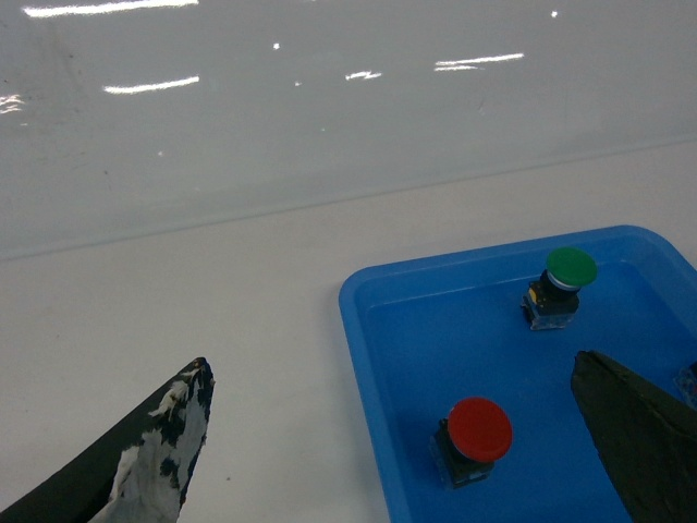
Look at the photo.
(1) Does the spot at pixel (624, 330) sit beyond the 800 millimetres mark from the camera?
Solution: No
(2) Of the spot at pixel (658, 134) and the spot at pixel (126, 427), which lies nearer to the camera?
Solution: spot at pixel (126, 427)
(3) For this image, determine the depth of the spot at pixel (612, 94). Answer in millimetres.
Solution: 562
(4) Does the spot at pixel (341, 499) or the spot at pixel (27, 144) sit farther from the camera?
Solution: spot at pixel (27, 144)
(5) Please tell me the depth of the spot at pixel (488, 380) as seen from the camera. Answer in millimetres.
Solution: 364
(6) Let me check the distance from the spot at pixel (658, 134) to the spot at pixel (341, 499). Answer in millimetres.
Solution: 629
